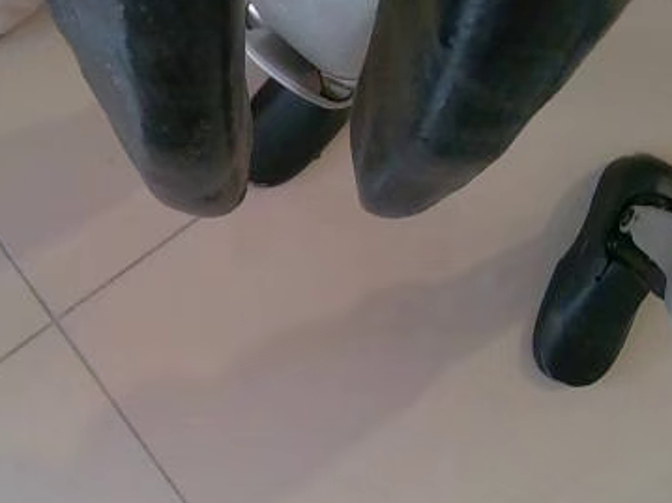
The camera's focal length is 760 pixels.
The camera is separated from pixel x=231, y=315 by 68.6 centimetres.
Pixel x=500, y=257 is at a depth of 71.6 centimetres.
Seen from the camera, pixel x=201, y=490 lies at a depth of 68.1 centimetres.
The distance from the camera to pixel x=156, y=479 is 67.5 centimetres.
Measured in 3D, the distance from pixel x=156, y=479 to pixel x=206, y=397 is 8.8 centimetres.
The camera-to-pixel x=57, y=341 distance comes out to 66.4 centimetres.
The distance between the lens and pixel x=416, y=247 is 70.4 centimetres.
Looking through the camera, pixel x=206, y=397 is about 68.3 centimetres away.
